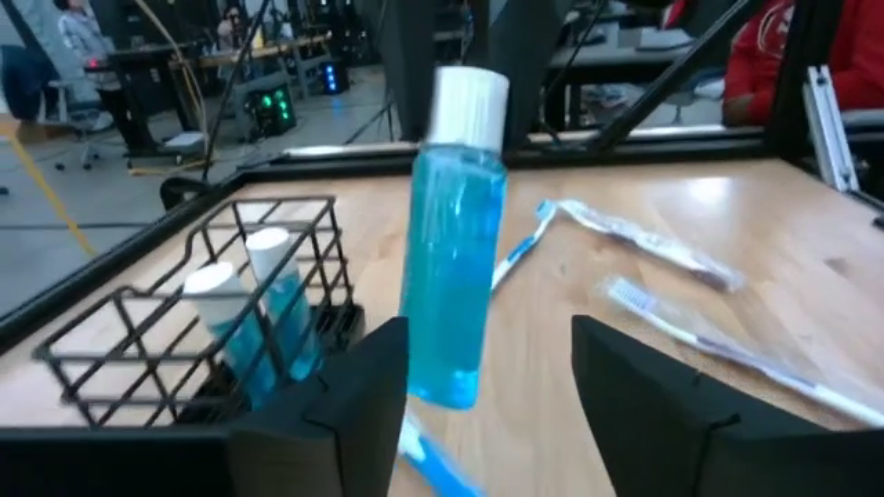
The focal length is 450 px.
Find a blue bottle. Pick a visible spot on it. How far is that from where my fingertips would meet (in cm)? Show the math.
Where the fingertips would meet: at (487, 330), depth ≈ 11.0 cm
Blue bottle: at (459, 173), depth ≈ 11.6 cm
Ahead = object depth − fingertip depth = 11.6 − 11.0 = 0.6 cm
Right of the fingertips ≈ -0.7 cm
Down from the fingertips ≈ -4.0 cm
Distance = √(ahead² + right² + down²) = √(0.6² + (-0.7)² + (-4.0)²) = 4.1 cm
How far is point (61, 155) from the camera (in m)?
3.946
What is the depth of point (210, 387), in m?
0.267
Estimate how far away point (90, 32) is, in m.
3.543
